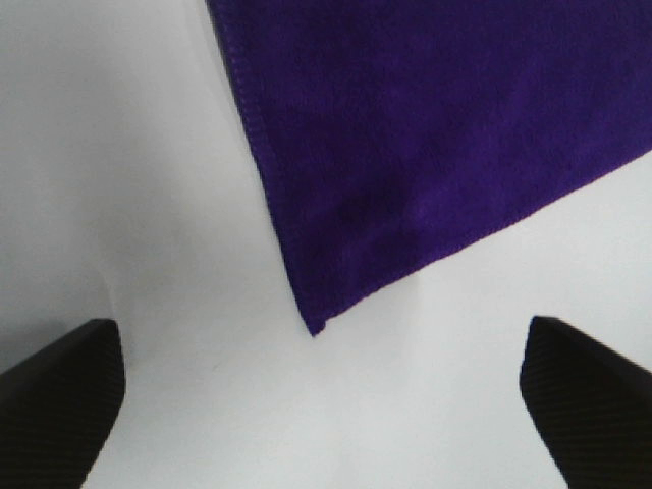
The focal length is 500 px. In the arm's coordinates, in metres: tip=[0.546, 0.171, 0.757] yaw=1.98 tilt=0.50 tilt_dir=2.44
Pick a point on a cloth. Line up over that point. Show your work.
Cloth: at (413, 126)
Going straight down, the gripper lands at: (272, 312)
Gap right in the picture ≈ 0.051 m
Gap up in the picture ≈ 0.057 m
Picture right, in the arm's axes = (cos(yaw), sin(yaw)) = (cos(1.98), sin(1.98)) = (-0.398, 0.917)
Picture up, in the arm's axes = (-sin(yaw), cos(yaw)) = (-0.917, -0.398)
Move = gap right * picture right + gap up * picture up = 0.051 * (-0.398, 0.917) + 0.057 * (-0.917, -0.398) = (-0.073, 0.024) m
Goal = tip + move = (0.546, 0.171) + (-0.073, 0.024) = (0.473, 0.195) m
Length of the move = sqrt((-0.073)^2 + 0.024^2) = 0.077 m
Lined up before moving (within 0.02 m)? 0.077 >= 0.02, so no
